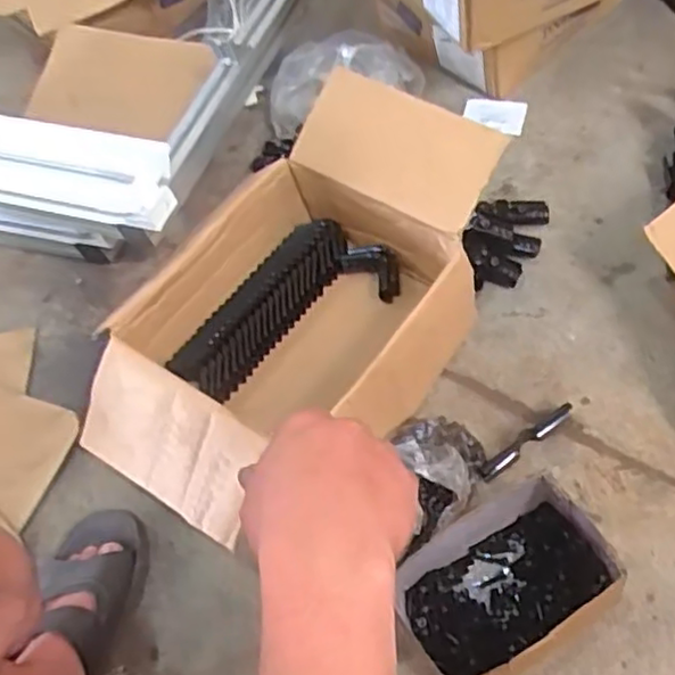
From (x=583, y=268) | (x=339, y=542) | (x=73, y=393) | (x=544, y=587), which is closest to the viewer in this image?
(x=339, y=542)

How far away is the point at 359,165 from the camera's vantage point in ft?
3.004

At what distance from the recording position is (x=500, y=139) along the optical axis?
0.817m

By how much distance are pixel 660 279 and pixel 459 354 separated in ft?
0.920

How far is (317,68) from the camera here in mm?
1220

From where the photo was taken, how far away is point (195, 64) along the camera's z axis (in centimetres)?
132.3

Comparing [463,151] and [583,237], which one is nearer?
[463,151]

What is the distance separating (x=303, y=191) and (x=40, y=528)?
54.5 centimetres

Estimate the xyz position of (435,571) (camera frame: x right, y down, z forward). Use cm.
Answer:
(10.5, 25.0, 73.3)

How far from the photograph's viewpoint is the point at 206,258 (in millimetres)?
950

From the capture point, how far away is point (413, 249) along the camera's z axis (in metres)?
0.914

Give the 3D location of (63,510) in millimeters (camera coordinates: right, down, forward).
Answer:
(-334, 220, 947)

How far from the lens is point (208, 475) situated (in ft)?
2.526

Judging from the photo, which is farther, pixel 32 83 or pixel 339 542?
pixel 32 83

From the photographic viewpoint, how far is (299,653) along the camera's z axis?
290 mm

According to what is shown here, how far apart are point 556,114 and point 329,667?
973 mm

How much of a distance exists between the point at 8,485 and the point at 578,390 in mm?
738

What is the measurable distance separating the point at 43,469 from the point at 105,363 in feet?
0.670

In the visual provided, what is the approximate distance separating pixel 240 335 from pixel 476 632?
47.1 centimetres

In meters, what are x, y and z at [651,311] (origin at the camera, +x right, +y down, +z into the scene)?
(0.398, -0.034, 0.854)

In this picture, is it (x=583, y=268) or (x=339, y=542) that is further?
(x=583, y=268)

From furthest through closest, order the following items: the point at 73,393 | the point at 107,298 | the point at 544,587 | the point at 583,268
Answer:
the point at 107,298 → the point at 73,393 → the point at 583,268 → the point at 544,587

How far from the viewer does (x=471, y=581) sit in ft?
2.396
